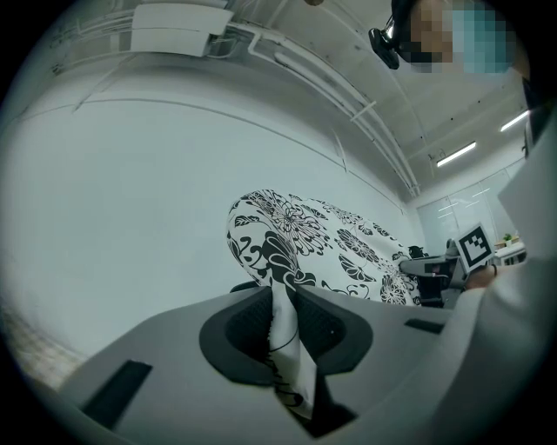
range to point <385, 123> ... 1004 mm
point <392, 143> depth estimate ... 1120 mm
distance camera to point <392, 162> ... 1183 mm
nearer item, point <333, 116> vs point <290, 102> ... point <290, 102>
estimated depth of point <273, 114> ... 408 mm
